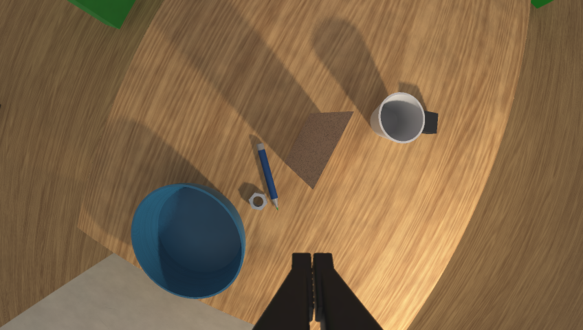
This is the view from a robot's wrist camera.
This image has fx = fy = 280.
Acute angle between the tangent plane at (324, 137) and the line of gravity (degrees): 12
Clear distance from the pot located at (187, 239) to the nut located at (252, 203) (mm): 22
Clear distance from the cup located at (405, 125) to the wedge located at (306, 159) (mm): 56
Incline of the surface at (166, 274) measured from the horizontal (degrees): 82
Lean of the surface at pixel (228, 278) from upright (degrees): 6
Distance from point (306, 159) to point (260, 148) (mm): 111
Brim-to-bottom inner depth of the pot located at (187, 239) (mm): 71
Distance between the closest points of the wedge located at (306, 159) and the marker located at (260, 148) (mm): 24
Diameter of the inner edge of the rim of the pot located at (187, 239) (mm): 174
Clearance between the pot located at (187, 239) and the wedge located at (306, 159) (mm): 101
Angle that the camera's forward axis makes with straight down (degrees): 4
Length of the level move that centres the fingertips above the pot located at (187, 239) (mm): 186
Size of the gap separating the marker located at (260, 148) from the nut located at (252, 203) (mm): 7
